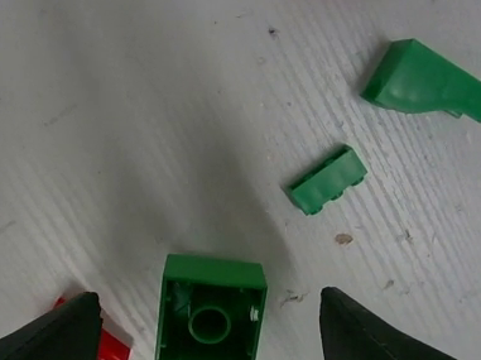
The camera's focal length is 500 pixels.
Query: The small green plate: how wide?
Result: 1.2 cm
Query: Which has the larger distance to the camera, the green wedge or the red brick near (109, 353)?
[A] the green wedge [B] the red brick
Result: [B]
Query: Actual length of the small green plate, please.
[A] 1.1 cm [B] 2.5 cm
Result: [B]
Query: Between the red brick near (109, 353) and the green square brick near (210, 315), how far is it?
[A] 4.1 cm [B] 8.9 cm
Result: [A]
